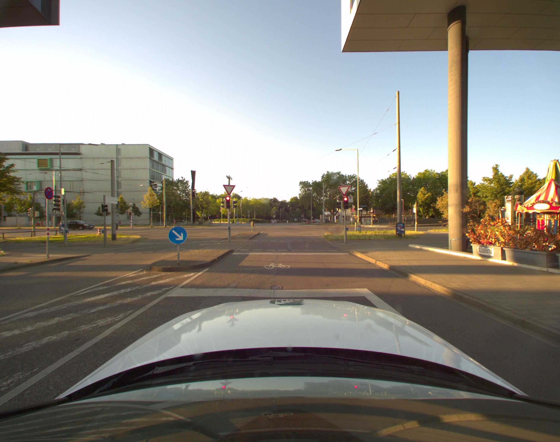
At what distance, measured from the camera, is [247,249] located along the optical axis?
11.5 metres

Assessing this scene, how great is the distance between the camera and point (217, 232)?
25.9m

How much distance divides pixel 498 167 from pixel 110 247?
3666cm

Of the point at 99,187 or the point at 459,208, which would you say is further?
the point at 99,187

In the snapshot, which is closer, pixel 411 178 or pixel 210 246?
pixel 210 246

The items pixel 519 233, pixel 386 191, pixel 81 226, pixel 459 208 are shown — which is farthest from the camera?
pixel 386 191

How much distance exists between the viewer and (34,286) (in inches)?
213

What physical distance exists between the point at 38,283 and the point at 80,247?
11096 mm

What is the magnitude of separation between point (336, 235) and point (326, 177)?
153 ft

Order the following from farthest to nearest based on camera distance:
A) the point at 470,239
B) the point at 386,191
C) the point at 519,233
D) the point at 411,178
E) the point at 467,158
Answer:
the point at 411,178
the point at 386,191
the point at 467,158
the point at 470,239
the point at 519,233

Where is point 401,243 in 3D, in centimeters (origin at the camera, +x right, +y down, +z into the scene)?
(743, 145, 1318)

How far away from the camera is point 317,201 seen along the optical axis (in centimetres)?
7442

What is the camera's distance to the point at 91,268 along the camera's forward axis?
744 cm

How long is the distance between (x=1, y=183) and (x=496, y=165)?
54731 millimetres

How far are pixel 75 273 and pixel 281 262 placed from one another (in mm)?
6654

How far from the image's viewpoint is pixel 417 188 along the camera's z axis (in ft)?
208

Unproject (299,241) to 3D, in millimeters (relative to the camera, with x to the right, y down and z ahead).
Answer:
(1136, 1597, 15708)

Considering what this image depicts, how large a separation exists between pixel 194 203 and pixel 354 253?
58.1 metres

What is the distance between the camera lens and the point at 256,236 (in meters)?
19.7

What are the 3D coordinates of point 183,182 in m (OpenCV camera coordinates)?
(-36.85, -13.62, 77.30)

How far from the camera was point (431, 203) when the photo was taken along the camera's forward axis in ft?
34.3

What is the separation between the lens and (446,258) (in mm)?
7545

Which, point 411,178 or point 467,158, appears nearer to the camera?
point 467,158
